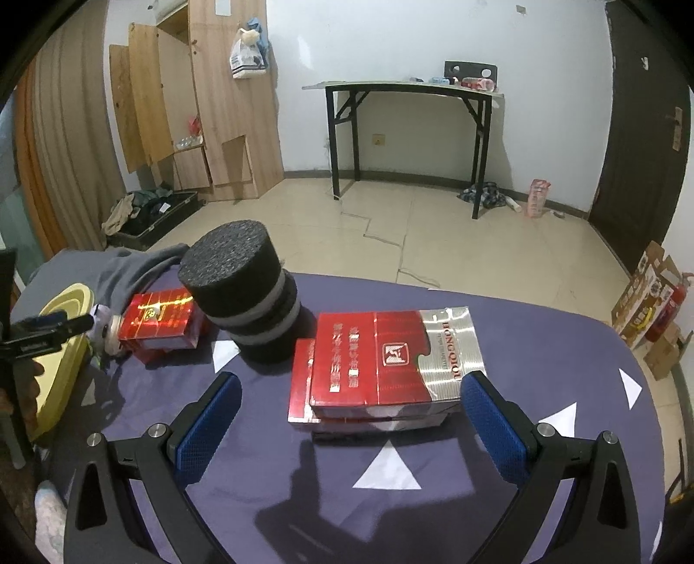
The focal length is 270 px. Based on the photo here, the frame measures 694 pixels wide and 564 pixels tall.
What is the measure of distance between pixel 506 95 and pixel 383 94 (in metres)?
0.88

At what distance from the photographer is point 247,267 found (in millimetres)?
147

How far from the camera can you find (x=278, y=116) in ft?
5.59

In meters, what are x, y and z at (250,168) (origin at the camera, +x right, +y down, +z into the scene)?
(-0.659, -0.900, 1.651)

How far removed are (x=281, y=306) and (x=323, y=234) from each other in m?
1.38

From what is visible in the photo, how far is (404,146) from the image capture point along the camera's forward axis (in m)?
1.76

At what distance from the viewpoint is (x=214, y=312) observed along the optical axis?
6.25 inches

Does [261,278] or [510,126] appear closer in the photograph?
[261,278]

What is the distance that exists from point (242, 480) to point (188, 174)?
6.812 ft

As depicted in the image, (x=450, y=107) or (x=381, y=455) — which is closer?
(x=381, y=455)

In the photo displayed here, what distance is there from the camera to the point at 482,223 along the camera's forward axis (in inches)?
60.82

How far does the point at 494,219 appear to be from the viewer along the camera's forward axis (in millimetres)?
1568

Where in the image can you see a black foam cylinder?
[247,294]

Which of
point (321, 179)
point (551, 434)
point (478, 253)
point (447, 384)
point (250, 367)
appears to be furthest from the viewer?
point (321, 179)

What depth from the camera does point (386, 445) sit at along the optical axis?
0.533 feet

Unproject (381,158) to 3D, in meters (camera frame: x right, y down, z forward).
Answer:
(0.263, -1.079, 1.879)

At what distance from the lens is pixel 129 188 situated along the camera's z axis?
1.56 meters

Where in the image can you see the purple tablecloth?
(389, 500)

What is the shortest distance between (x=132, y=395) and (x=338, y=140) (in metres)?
2.06

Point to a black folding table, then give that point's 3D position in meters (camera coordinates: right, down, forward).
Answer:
(408, 88), at (0.363, -1.231, 1.215)
